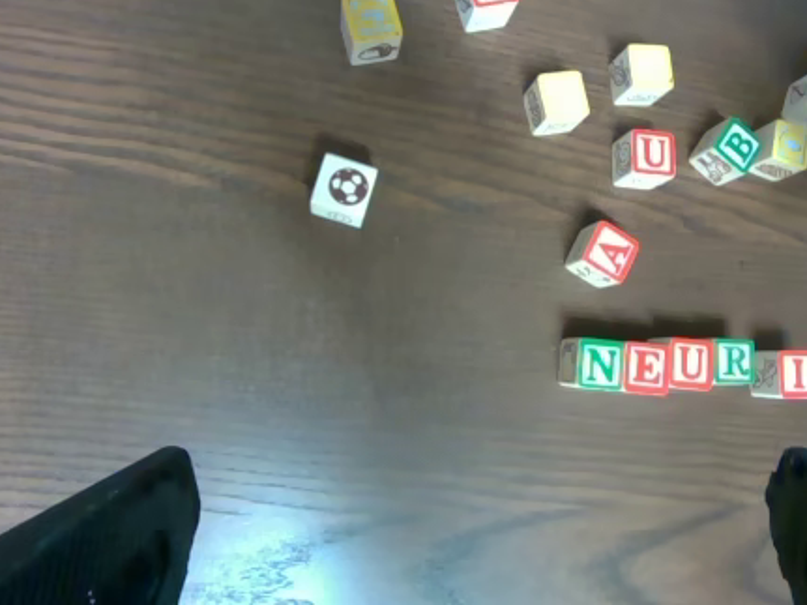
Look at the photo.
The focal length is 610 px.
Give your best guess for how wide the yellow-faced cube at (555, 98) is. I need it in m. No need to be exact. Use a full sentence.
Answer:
The yellow-faced cube at (555, 98) has a width of 0.04 meters.
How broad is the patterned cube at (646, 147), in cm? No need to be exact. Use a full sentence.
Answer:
In reality, the patterned cube at (646, 147) is 4 centimeters wide.
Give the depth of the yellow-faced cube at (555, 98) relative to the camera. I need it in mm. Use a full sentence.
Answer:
Measured from the camera, the yellow-faced cube at (555, 98) is 375 millimeters away.
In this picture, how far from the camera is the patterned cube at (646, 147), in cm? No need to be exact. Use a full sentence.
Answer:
The patterned cube at (646, 147) is at a depth of 39 centimeters.
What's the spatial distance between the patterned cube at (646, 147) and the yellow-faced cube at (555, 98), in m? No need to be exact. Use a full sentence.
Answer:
Measured in 3D, the distance from the patterned cube at (646, 147) to the yellow-faced cube at (555, 98) is 0.07 meters.
